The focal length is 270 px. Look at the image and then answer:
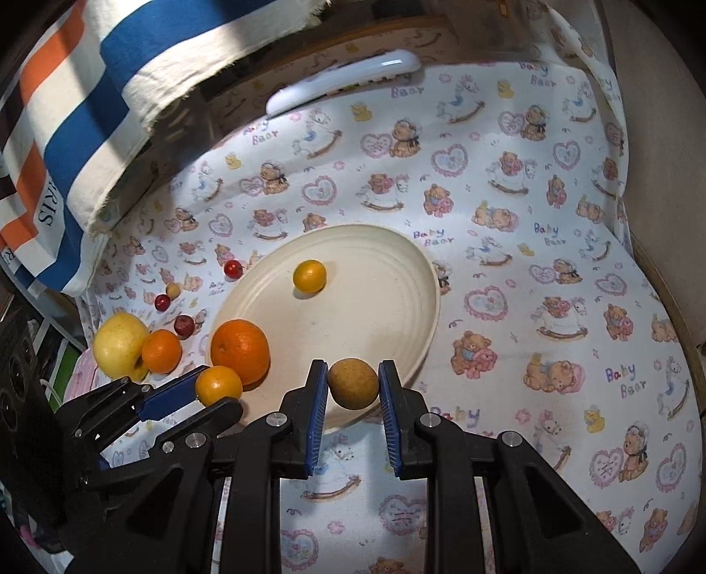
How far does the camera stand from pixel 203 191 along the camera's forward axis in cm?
25.0

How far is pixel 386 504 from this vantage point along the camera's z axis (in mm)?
120

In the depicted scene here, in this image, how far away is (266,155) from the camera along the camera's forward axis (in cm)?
22.3

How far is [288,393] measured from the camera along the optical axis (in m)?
0.095

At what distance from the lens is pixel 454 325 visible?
180 mm

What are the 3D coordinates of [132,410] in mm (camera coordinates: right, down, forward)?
(-135, 68, 113)

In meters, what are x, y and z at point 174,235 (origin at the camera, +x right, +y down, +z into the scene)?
(-0.237, -0.083, 0.298)

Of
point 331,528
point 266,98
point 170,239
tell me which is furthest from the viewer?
point 170,239

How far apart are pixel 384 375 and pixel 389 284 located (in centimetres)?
11.4

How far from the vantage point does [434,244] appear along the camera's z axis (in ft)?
0.781

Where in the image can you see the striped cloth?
(66, 146)

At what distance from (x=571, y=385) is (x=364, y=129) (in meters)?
0.255

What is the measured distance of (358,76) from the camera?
160mm

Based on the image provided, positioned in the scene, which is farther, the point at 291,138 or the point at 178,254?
the point at 178,254

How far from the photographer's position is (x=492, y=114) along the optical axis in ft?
0.583

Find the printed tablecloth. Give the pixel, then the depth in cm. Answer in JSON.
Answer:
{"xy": [551, 274], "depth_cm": 19.4}

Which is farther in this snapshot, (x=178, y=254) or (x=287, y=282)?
(x=178, y=254)

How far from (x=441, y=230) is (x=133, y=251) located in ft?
1.450

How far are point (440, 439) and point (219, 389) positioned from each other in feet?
0.396
